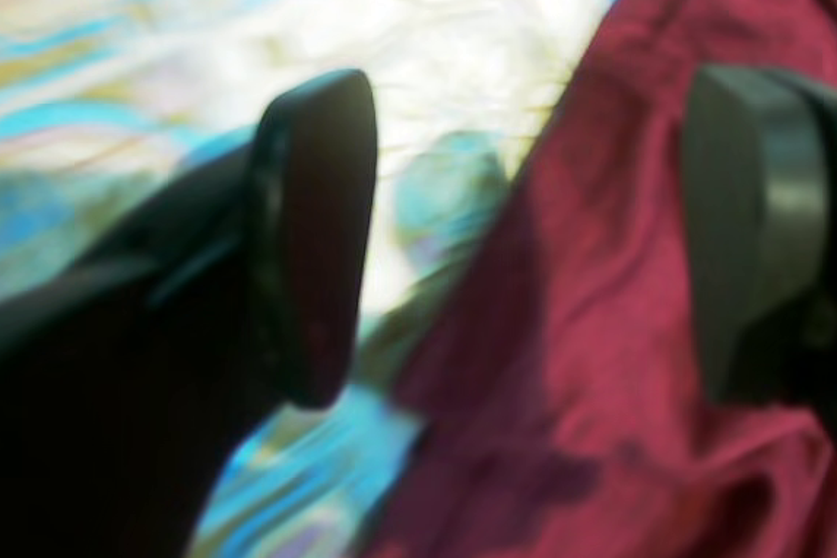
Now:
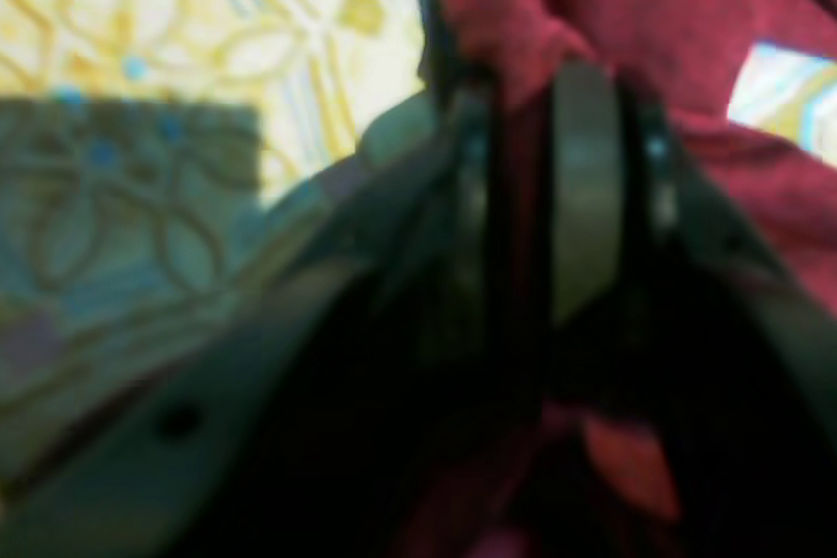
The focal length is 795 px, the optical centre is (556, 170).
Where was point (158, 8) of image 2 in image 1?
[498, 68]
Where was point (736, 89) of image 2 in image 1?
hidden
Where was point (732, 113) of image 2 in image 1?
hidden
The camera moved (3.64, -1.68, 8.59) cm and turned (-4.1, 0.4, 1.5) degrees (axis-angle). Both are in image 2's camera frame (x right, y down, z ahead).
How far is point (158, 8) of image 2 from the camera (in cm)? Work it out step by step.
Match in image 1: (498, 68)
Lens distortion: small
Without the rotation = (498, 68) rotated by (4.1, -0.4, -1.5) degrees = (488, 11)
Parallax in x = 488 − 158 = 330 px
Pixels from centre = 488 − 556 = -68 px
Depth = (focal length × move right − pixels from centre × move ahead) ÷ parallax = (795 × 3.64 − (-68) × 8.59) ÷ 330 = (2893.8 − (-584.12)) ÷ 330 = 3477.92 ÷ 330 = 10.5 cm
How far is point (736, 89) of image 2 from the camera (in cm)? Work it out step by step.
Match in image 1: hidden, so can't triangulate
Depth ≈ 13.0 cm
